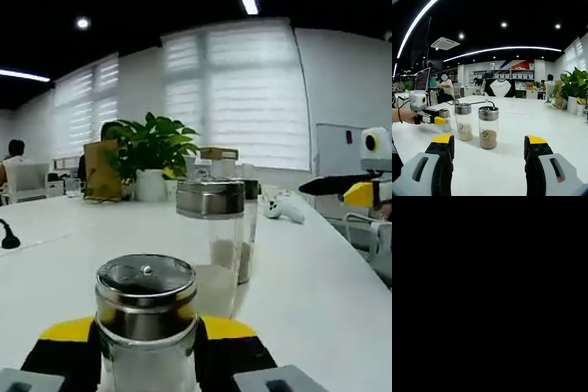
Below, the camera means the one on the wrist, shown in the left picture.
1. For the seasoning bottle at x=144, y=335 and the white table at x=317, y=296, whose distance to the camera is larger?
That would be the white table.
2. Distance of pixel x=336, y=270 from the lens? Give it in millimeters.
About 292 mm from the camera.
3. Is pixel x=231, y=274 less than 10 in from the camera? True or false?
true
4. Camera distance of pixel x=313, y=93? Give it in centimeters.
Maybe 202.8 cm.
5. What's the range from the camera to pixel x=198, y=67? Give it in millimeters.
About 2411 mm from the camera.
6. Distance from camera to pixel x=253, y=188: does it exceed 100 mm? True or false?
true
